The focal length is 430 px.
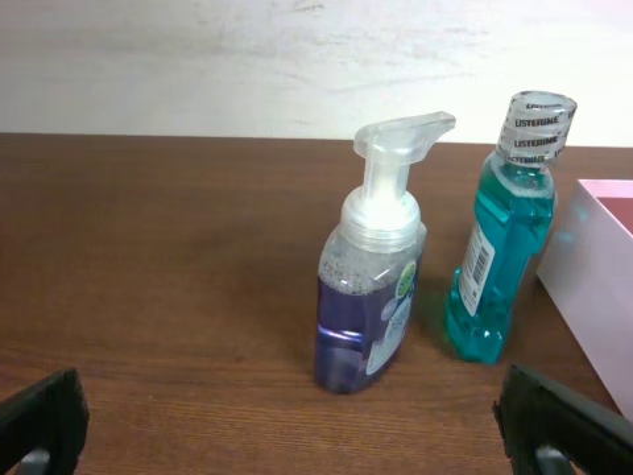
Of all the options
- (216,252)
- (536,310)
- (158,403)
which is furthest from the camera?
(216,252)

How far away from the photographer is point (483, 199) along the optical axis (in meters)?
0.256

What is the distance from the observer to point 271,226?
432 millimetres

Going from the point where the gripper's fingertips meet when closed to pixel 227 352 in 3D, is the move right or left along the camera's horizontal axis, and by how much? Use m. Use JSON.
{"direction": "left", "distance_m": 0.058}

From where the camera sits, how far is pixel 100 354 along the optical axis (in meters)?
0.295

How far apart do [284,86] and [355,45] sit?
0.107 m

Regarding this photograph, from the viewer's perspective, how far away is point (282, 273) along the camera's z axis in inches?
14.62

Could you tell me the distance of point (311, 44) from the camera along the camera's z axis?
0.551m

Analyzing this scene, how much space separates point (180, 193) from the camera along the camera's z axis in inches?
19.09

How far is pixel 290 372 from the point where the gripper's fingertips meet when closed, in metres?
0.200

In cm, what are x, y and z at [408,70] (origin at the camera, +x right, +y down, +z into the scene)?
(11.9, -21.8, 56.5)

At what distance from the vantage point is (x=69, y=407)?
0.087m

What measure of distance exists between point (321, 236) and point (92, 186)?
0.289 meters

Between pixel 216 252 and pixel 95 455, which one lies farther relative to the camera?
pixel 216 252

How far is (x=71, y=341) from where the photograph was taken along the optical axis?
0.304m

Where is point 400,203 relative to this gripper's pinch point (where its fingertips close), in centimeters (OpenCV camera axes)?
(4.7, -5.1, 12.4)

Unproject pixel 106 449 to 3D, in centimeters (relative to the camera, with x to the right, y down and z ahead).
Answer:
(-12.1, 12.2, 23.9)

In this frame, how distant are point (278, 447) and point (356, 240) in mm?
128

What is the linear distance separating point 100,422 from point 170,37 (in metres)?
0.485

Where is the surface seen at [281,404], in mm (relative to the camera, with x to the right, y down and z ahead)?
(-22, 104, 267)

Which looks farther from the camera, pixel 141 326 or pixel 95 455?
pixel 141 326

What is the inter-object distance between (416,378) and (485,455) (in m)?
0.060

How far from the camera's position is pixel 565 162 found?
1.822 feet

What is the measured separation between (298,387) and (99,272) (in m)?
0.212

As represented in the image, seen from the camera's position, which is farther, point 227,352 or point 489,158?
point 227,352

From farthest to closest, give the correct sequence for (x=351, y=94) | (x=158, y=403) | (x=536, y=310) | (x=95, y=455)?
1. (x=351, y=94)
2. (x=536, y=310)
3. (x=158, y=403)
4. (x=95, y=455)

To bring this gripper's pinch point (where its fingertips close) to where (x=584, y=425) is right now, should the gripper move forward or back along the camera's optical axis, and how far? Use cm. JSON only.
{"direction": "back", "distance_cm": 2.5}
